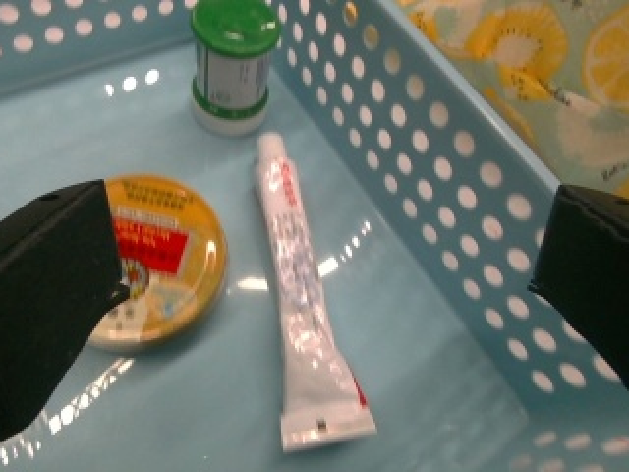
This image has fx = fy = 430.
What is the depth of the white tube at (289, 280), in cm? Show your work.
Real size ≈ 12.4 cm
Edge pixels: (259, 159), (330, 441)
Size in pixels = √((330 − 259)² + (441 − 159)²) = 291 px
Depth = focal length × real size ÷ size in pixels = 430 × 12.4 ÷ 291 = 18.3 cm
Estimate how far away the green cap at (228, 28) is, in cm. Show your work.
Real size ≈ 3.7 cm
Edge pixels: (191, 28), (278, 28)
Size in pixels = 278 − 191 = 87 px
Depth = focal length × real size ÷ size in pixels = 430 × 3.7 ÷ 87 = 18.3 cm
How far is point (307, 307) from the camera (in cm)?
17.1
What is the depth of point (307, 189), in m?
0.219
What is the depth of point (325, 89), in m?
0.216
